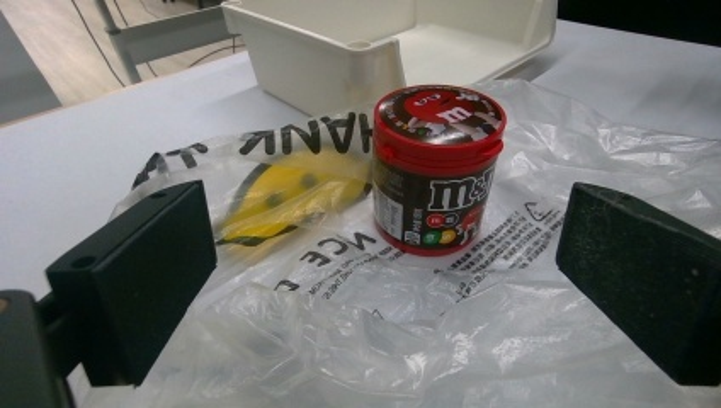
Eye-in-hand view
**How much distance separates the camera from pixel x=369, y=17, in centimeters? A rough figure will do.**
45 cm.

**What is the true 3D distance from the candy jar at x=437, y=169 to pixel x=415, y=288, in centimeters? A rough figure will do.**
6 cm.

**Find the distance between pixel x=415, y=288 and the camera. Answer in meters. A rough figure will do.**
0.19 m.

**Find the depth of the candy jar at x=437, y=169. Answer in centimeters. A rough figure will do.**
17 cm.

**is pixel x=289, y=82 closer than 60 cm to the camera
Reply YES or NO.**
YES.

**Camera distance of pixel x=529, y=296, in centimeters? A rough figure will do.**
14 cm.

